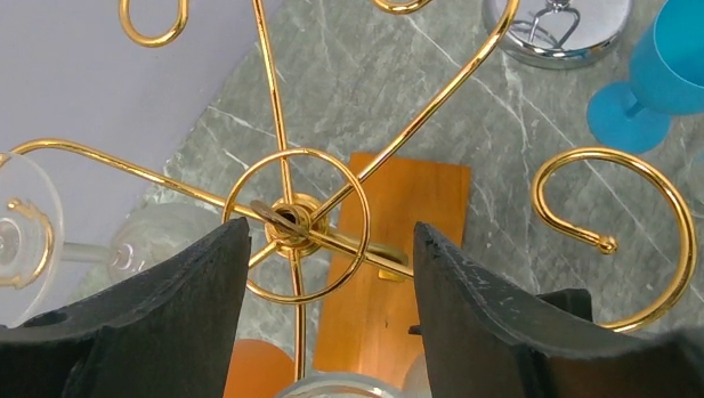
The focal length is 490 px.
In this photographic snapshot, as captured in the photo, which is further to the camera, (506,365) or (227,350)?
(227,350)

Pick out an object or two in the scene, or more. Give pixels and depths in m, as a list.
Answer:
- gold rack (292, 222): 0.180 m

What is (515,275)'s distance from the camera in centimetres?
46.9

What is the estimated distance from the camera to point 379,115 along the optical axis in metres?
0.52

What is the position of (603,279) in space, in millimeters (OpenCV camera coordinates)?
(230, 74, 454)

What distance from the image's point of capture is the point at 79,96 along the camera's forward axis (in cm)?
42.1

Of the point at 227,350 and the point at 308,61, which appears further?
the point at 308,61

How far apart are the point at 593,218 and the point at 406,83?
229 millimetres

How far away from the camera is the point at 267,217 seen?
0.18 m

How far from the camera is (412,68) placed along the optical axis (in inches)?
20.70

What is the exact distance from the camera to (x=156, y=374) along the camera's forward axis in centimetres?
8.0

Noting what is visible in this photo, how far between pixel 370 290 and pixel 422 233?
1.133 ft

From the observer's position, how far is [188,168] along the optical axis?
54.9cm

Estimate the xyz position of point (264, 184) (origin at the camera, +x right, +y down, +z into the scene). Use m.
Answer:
(-0.095, -0.016, 0.532)

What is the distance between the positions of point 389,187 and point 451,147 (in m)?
0.08

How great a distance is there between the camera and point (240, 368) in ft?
0.91

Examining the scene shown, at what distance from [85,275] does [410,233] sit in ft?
1.19

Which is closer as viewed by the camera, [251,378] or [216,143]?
[251,378]
